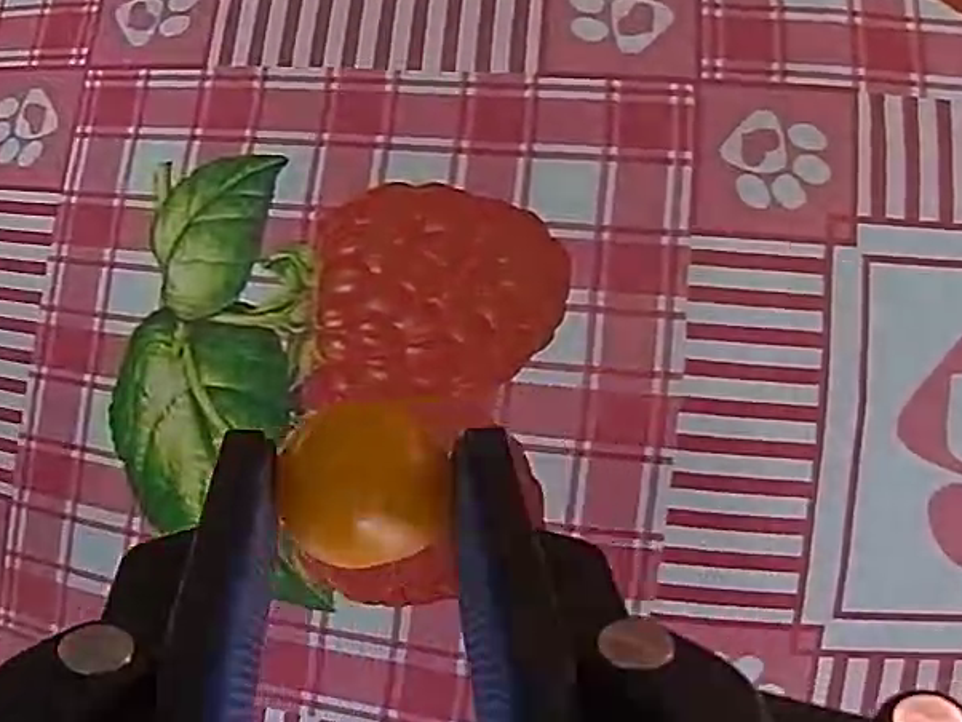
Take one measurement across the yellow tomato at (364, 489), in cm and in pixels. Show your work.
Actual size ~ 2.1 cm
Edge pixels: (364, 403), (364, 567)
Size in pixels = 567 - 403 = 164 px
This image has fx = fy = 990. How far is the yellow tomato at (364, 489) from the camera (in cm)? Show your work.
Depth = focal length * actual size / size in pixels = 990 * 2.1 / 164 = 12.7 cm
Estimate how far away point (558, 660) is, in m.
0.077
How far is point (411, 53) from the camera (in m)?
0.186
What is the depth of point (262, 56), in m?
0.194
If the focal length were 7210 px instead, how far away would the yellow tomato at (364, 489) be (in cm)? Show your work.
Depth = focal length * actual size / size in pixels = 7210 * 2.1 / 164 = 92.3 cm
